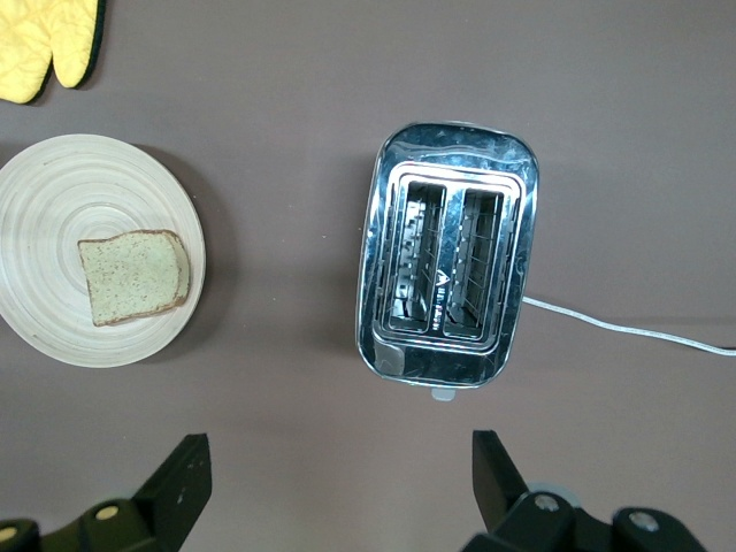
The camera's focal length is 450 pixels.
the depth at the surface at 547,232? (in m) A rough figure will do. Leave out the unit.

0.58

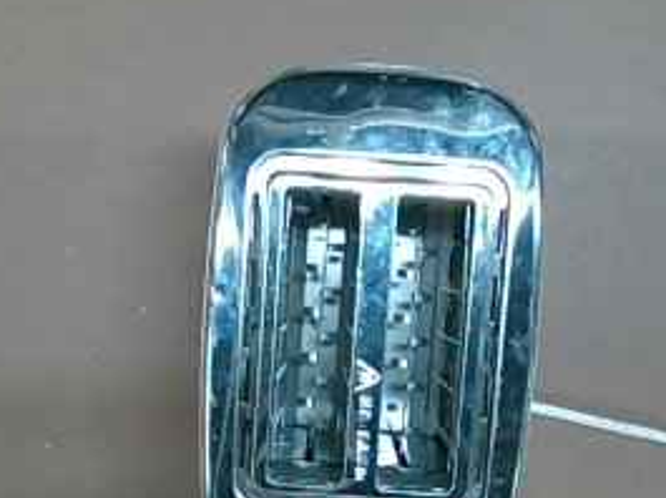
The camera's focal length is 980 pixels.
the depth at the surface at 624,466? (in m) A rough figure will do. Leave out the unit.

0.63

